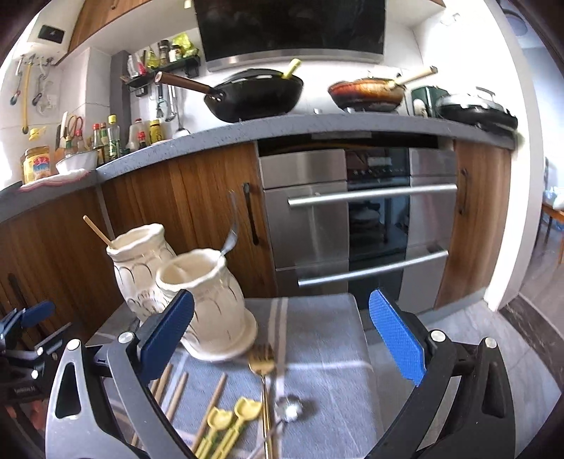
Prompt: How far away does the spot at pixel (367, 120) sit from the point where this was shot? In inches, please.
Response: About 16.4 in

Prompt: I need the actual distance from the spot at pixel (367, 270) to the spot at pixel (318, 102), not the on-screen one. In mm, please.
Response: About 825 mm

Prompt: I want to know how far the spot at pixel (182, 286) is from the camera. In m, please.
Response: About 0.179 m

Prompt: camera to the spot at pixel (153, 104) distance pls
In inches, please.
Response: About 33.4 in

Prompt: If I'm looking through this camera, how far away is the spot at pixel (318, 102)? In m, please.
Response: About 0.918 m

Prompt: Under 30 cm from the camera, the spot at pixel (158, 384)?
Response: Yep

